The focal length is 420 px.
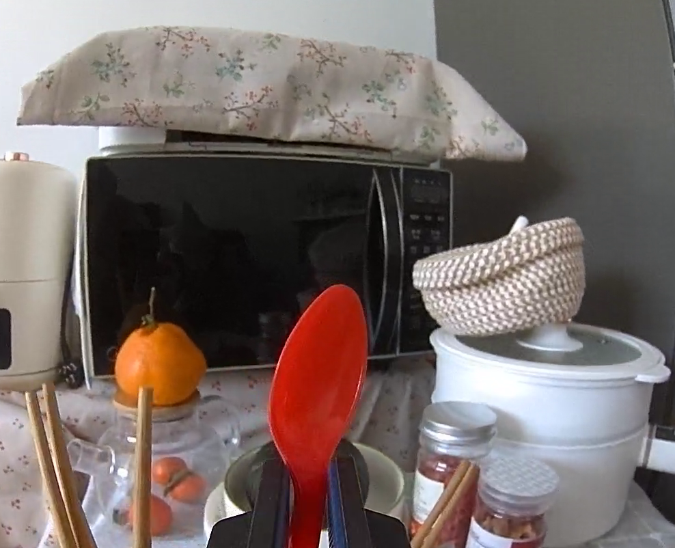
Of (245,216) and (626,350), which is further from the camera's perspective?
(245,216)

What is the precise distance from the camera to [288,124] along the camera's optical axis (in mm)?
553

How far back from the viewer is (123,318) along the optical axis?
0.510 m

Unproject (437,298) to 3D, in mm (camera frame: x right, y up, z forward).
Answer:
(94, -22, 463)

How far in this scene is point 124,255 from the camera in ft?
1.657

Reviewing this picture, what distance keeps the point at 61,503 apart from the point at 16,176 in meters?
0.518

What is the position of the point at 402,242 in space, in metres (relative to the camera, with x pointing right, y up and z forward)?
(0.082, 0.040, 0.629)

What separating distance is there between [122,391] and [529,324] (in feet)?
1.202

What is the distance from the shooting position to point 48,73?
41.2cm

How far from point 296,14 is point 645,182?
0.714 m

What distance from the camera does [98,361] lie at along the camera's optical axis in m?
0.497

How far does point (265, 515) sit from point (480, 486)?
0.268 meters

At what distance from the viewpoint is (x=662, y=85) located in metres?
0.511

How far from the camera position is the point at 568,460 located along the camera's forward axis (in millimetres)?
362

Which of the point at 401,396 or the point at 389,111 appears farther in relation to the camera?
the point at 401,396

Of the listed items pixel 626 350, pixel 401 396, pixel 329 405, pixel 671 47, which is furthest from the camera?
pixel 401 396

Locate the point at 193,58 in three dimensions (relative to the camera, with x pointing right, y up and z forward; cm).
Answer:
(-15.3, 24.2, 50.0)

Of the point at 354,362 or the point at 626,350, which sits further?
the point at 626,350

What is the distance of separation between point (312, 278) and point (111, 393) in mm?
280

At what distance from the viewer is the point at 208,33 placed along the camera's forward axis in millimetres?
509

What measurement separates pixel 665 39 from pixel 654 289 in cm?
32.8

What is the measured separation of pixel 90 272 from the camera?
490mm

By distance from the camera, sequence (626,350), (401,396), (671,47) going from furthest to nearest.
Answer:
(401,396) > (671,47) > (626,350)
